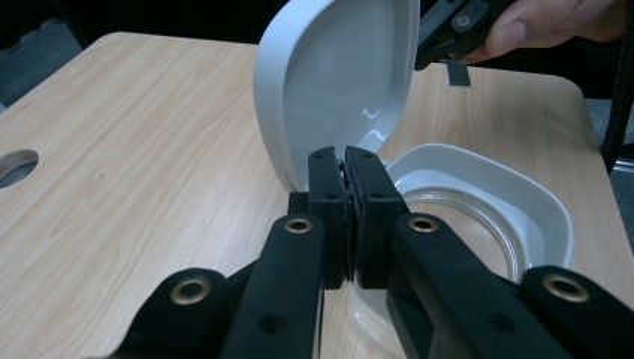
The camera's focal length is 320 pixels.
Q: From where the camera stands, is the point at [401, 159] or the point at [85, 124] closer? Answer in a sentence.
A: The point at [401, 159] sits closer.
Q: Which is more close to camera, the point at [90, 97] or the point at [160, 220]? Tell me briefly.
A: Closer: the point at [160, 220]
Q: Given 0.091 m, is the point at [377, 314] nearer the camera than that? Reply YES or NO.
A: NO
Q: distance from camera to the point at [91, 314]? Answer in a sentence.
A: The point at [91, 314] sits about 0.214 m away.
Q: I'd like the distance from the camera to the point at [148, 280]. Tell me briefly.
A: Depth: 0.227 m.
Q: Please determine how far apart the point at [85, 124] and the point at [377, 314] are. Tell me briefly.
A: About 0.344 m.
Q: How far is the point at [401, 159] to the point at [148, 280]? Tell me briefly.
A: Somewhere around 0.193 m.
